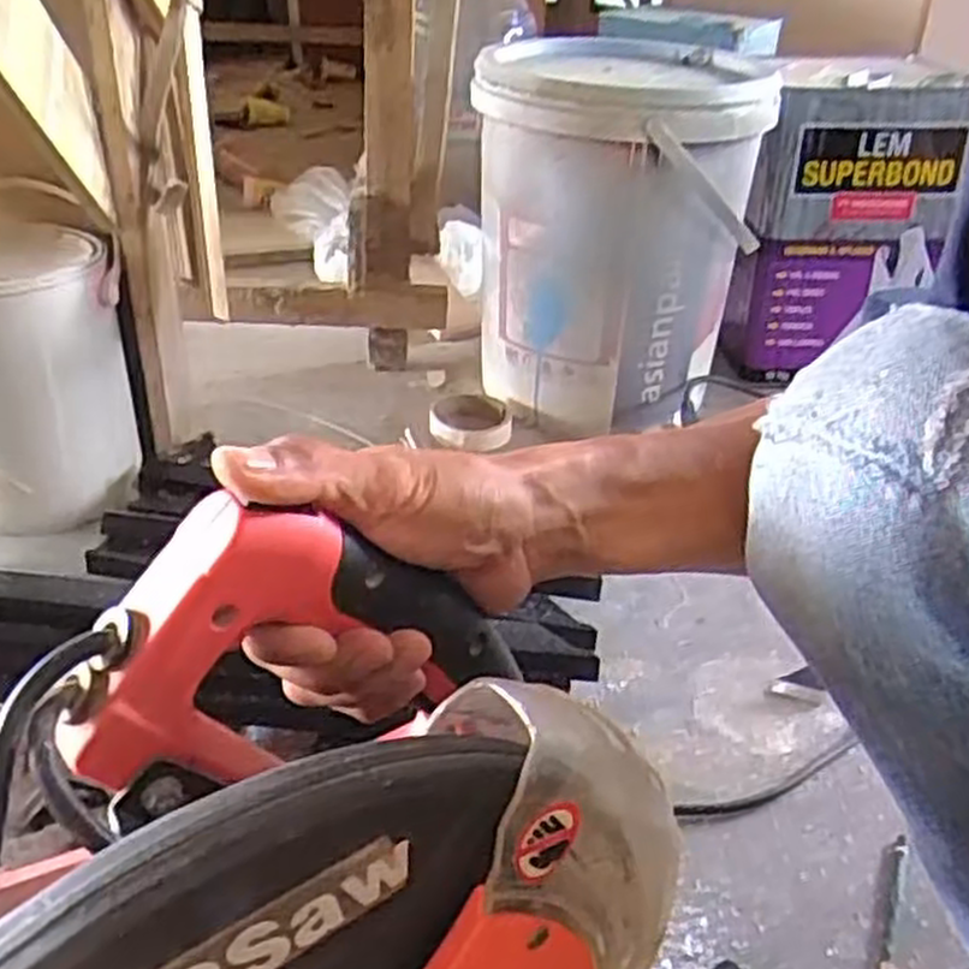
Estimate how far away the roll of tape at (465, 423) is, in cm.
107.1
